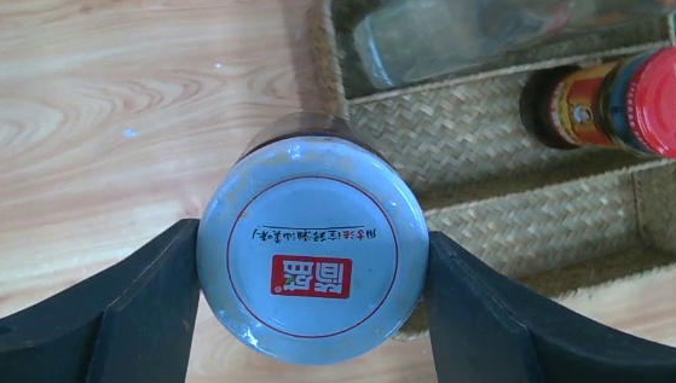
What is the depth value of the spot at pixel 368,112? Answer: Its depth is about 41.0 centimeters.
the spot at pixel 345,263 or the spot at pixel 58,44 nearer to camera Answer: The spot at pixel 345,263 is the nearer one.
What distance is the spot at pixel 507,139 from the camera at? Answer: I'd say 43.2 centimeters.
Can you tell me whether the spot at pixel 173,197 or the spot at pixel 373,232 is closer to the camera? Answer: Going with the spot at pixel 373,232.
